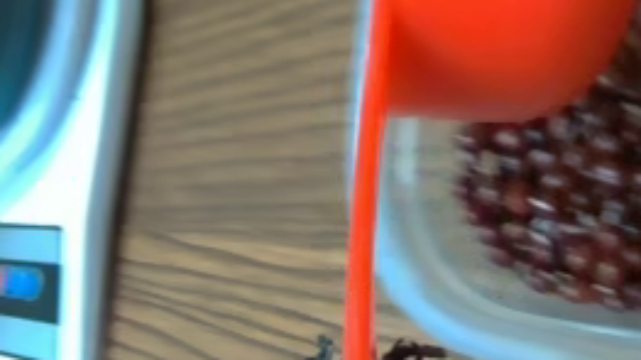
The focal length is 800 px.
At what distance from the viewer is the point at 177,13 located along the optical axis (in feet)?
1.123

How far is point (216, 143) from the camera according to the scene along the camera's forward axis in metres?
0.310

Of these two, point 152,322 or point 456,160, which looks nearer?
point 456,160

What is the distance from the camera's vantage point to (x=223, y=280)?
11.58 inches

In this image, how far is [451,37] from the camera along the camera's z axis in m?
0.094

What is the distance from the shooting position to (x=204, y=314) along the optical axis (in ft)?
0.978

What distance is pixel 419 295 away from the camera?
149 millimetres

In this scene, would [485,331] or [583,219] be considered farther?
[583,219]

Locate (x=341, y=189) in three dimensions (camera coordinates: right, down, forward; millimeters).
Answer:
(7, 3, 264)

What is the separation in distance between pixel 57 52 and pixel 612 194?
24.1cm

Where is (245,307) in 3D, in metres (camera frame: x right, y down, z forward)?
(-0.025, 0.044, 0.285)

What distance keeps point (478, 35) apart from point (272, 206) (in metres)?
0.195

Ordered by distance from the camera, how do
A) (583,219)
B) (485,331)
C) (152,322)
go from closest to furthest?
(485,331) < (583,219) < (152,322)

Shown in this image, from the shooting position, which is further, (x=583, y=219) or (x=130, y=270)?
(x=130, y=270)

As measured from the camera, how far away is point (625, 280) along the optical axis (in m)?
0.157

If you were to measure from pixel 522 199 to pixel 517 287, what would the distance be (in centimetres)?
1.9

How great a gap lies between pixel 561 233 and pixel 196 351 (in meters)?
0.171

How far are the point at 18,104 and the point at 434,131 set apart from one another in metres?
0.217

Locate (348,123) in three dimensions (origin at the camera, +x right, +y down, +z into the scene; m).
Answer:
(0.010, -0.019, 0.267)

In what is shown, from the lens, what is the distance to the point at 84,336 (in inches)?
12.78

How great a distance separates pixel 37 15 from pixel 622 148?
0.248 meters

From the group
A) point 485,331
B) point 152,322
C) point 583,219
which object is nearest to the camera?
point 485,331

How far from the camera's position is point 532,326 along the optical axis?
0.138 meters
